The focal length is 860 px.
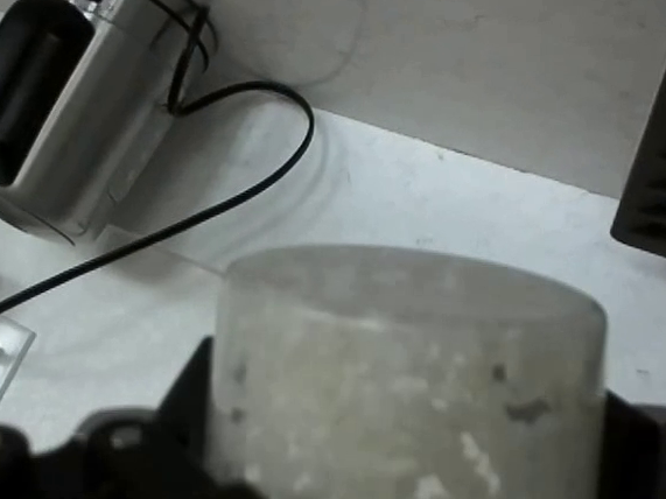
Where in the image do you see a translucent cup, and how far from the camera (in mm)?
(411, 369), 119 mm

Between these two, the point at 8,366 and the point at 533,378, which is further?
the point at 8,366

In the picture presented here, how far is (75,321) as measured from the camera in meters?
0.68

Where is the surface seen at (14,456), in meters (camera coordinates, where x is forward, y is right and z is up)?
(0.111, -0.043, -0.028)

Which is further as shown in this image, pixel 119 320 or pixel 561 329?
pixel 119 320

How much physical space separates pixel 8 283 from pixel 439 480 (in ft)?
2.15

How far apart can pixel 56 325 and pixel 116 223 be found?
99 millimetres

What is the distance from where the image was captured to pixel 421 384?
0.12 meters

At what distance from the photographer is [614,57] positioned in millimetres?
483

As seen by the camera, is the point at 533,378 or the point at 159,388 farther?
the point at 159,388

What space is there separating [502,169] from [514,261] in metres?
0.07

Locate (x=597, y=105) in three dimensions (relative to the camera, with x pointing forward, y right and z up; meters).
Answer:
(0.533, 0.151, 0.083)

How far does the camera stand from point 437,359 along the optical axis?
0.12 m

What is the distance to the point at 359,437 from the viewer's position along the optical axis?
0.12 m

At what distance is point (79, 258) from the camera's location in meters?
0.70

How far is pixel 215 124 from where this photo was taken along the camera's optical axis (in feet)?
2.31

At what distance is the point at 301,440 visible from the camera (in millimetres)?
121

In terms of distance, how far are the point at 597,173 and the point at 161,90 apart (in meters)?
0.30
